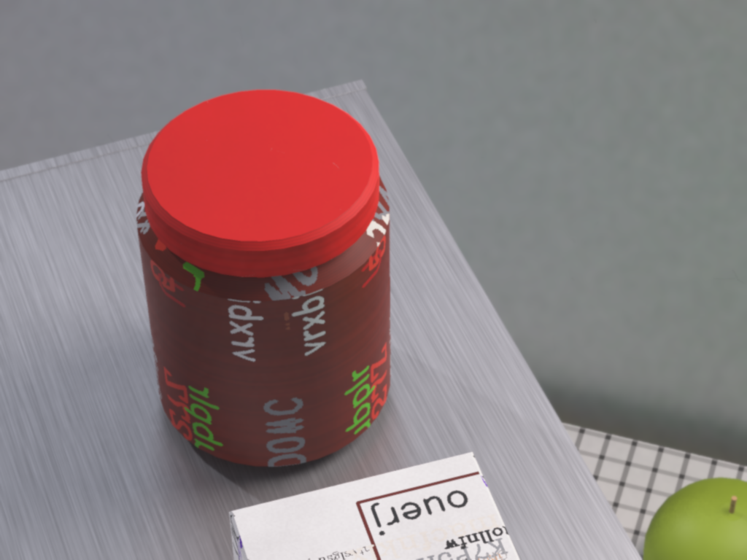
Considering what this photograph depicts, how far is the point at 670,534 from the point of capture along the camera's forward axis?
93.9cm

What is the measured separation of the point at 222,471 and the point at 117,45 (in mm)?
403

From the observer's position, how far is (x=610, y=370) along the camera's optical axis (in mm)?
1056

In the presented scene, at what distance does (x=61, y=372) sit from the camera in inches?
26.96

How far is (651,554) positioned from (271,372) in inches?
15.15

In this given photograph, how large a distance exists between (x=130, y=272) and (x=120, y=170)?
0.06 metres

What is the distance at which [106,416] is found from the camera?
0.67 metres

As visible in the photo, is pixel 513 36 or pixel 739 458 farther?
pixel 739 458

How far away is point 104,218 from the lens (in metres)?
0.74

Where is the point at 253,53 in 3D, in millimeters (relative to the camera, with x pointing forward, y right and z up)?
(979, -59, 111)

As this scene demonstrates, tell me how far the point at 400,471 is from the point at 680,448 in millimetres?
545

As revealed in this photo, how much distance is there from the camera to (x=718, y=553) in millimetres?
924

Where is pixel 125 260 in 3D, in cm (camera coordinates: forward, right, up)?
(72.3, -9.0, 0.7)

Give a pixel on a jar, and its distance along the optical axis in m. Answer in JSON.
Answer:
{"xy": [267, 276], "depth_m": 0.589}

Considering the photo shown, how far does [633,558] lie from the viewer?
62.7 cm

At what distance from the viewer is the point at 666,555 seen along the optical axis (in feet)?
3.08
